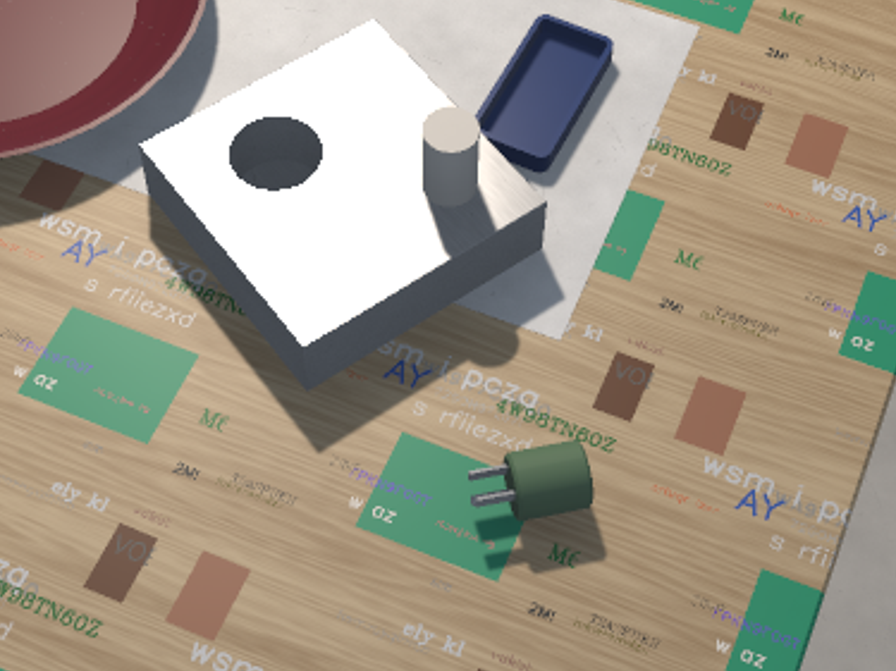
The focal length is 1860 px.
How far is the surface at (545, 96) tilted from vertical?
90 degrees
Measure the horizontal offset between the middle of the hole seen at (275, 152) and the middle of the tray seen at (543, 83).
141 mm
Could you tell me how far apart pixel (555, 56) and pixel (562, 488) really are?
256 mm
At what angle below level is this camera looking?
58 degrees
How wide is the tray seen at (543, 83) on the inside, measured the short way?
36 mm
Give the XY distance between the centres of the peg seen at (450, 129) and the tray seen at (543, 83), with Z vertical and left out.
93 mm
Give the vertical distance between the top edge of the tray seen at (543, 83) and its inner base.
10 mm
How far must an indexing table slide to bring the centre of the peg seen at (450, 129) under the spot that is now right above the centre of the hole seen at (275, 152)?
82 mm
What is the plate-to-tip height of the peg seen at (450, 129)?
40 mm
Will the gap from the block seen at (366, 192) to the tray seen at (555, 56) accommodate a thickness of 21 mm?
no
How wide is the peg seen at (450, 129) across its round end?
25 mm
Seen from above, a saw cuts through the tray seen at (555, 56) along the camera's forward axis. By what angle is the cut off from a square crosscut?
64 degrees
